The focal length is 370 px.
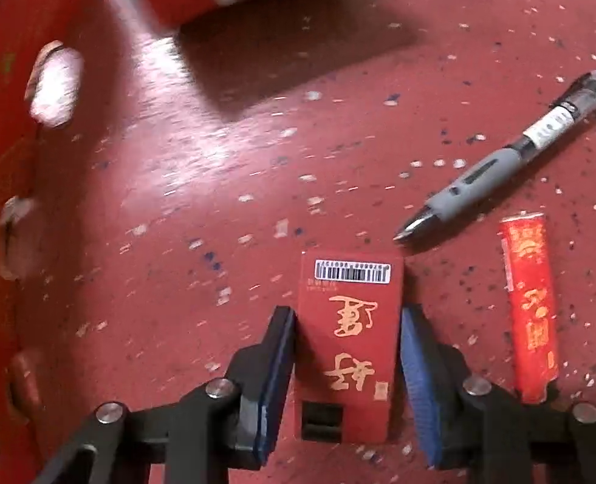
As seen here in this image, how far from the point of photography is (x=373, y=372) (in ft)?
0.37

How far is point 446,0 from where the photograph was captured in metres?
0.12

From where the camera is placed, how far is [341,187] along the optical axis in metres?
0.13

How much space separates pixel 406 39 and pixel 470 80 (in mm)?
30

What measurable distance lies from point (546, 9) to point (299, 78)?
121mm

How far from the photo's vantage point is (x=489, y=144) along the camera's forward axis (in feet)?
0.40

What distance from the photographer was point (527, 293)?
11.2 cm

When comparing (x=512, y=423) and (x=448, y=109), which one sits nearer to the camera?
(x=512, y=423)

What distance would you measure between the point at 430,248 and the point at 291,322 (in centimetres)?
5.4

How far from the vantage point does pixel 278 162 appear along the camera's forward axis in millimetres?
131

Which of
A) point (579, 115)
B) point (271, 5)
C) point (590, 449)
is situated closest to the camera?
point (590, 449)

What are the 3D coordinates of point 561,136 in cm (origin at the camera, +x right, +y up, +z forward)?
(10.5, 4.2, 11.8)

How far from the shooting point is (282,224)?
0.13 metres

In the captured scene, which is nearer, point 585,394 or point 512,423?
point 512,423

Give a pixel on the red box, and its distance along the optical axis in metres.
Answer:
[349, 344], 0.113 metres

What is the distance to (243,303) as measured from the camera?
13.2 cm

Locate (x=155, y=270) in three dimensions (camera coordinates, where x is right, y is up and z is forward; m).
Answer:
(-0.055, -0.011, 0.136)

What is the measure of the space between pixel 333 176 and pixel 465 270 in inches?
2.28
